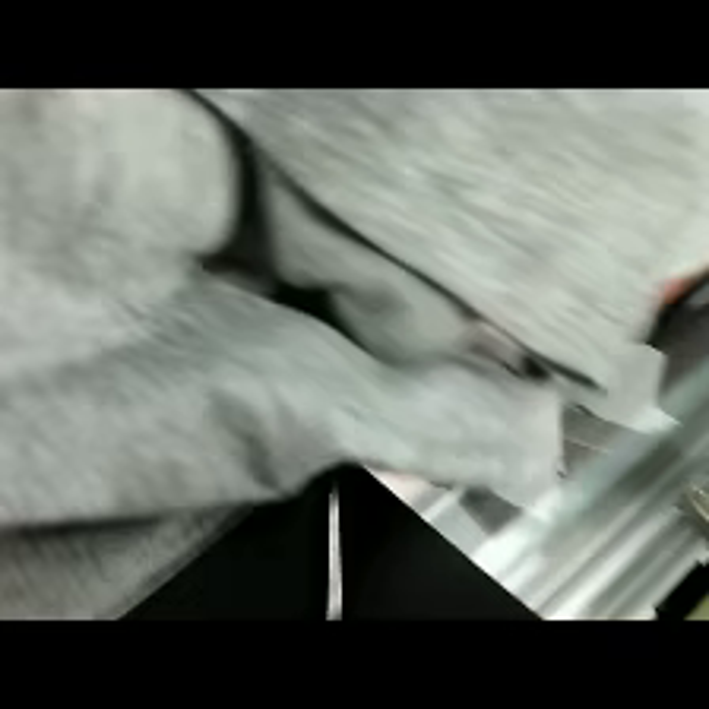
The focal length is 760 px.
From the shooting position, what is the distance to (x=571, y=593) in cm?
43.2

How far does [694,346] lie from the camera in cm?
37.4

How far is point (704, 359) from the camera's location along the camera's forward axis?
38.3 centimetres

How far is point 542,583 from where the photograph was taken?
400 mm
